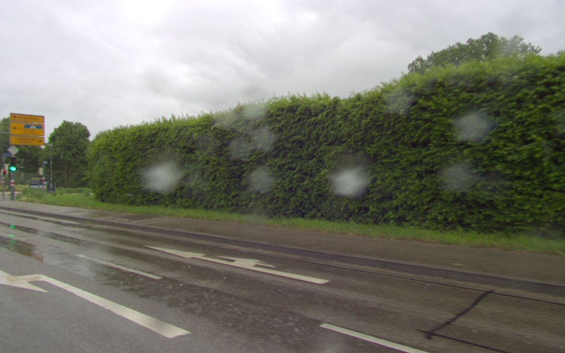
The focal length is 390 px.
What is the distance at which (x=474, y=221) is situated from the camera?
9.47 metres

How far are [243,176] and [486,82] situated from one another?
7.69 metres

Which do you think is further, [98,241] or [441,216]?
[98,241]

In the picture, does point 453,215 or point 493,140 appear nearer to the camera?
point 493,140

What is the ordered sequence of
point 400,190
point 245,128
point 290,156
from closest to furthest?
point 400,190
point 290,156
point 245,128

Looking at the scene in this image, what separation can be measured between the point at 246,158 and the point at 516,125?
8.07m

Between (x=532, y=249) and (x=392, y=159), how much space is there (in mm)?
3810

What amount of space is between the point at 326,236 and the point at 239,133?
5541mm

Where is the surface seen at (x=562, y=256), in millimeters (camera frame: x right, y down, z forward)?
(4945, 1373, 7310)

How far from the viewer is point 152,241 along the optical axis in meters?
17.2

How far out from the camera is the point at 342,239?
11924mm

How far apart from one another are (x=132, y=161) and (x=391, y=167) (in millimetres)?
12841

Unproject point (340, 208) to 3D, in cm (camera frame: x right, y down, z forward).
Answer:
(165, 90, 1152)

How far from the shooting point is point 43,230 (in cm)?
1163

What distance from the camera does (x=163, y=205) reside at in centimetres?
1696

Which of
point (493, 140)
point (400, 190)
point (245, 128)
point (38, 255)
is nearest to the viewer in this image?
point (493, 140)

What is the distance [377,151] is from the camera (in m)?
10.7

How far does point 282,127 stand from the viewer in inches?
495

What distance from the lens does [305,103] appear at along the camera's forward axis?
12.5 metres

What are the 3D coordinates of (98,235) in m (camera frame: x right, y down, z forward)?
(-10.04, 3.11, 20.99)

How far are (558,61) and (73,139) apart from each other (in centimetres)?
6688

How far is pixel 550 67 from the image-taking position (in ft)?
28.0

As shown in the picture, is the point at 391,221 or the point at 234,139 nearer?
the point at 391,221
